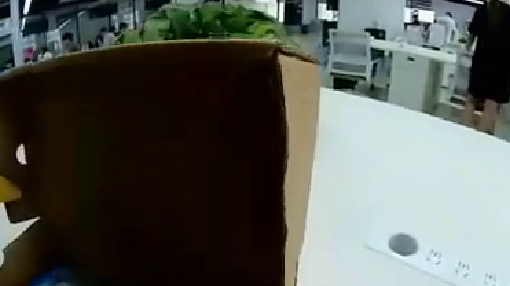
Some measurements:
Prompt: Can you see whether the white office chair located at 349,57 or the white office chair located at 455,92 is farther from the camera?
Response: the white office chair located at 349,57

